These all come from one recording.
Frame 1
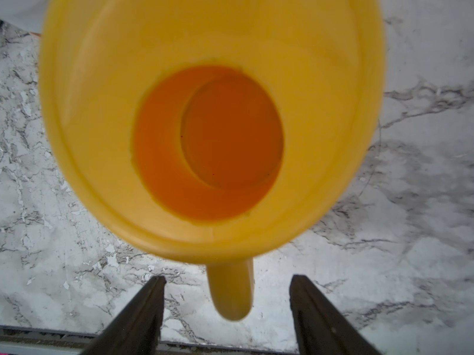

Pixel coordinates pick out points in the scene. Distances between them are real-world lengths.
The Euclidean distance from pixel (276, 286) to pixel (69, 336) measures 21 centimetres.
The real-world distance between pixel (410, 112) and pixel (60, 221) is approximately 31 centimetres.
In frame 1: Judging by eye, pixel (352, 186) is 17 centimetres from the camera.
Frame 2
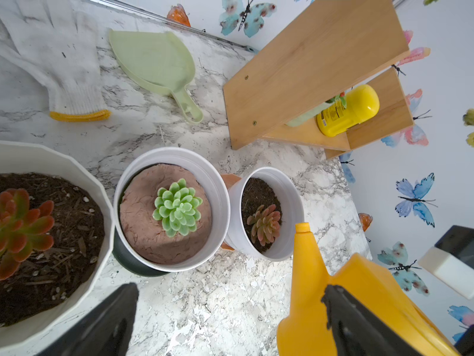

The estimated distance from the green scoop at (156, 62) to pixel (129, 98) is 9 centimetres.
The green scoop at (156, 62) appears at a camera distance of 38 centimetres.
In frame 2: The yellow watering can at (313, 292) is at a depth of 20 centimetres.
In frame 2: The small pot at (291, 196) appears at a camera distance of 35 centimetres.
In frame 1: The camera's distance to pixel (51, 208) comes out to 18 centimetres.
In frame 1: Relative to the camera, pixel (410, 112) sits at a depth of 16 centimetres.
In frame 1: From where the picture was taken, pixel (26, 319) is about 19 centimetres away.
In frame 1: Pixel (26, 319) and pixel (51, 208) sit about 11 centimetres from each other.
